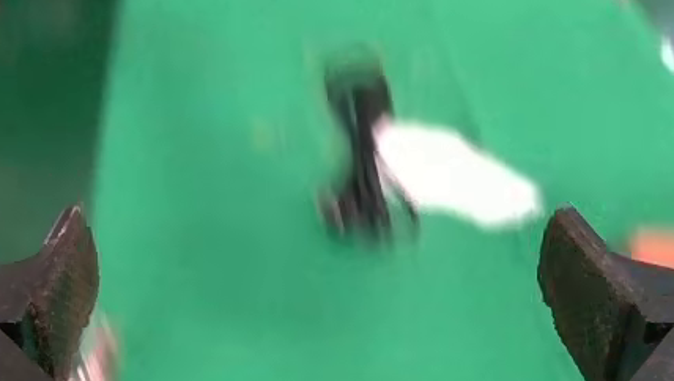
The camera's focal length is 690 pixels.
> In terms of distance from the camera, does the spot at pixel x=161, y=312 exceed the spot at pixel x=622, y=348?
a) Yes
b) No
a
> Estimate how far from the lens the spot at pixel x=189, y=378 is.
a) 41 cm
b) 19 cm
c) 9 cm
a
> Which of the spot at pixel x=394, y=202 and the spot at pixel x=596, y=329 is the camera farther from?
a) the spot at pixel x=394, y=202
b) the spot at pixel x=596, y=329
a
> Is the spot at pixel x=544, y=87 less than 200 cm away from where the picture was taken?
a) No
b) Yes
b
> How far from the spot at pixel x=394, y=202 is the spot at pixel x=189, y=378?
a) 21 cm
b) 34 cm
a
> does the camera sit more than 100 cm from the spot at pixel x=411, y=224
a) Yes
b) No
b
